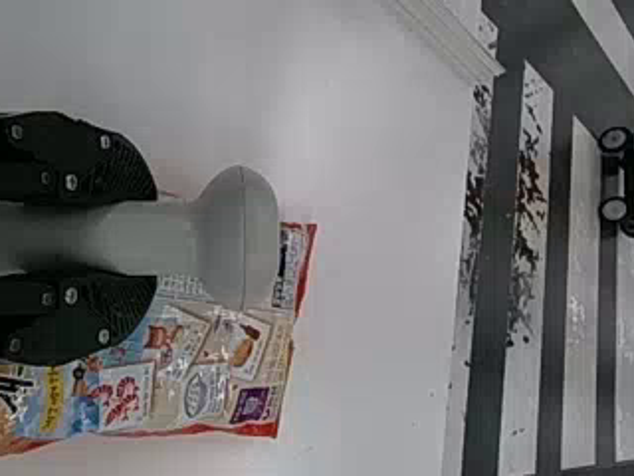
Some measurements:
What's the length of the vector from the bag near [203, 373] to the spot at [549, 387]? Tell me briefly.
I'd say 2.72 m.
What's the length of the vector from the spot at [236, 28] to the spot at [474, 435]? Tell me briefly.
I'd say 2.06 m.
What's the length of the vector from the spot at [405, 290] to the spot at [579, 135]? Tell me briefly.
I'd say 3.17 m.
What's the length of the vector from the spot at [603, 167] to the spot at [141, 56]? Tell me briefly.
I'd say 3.81 m.
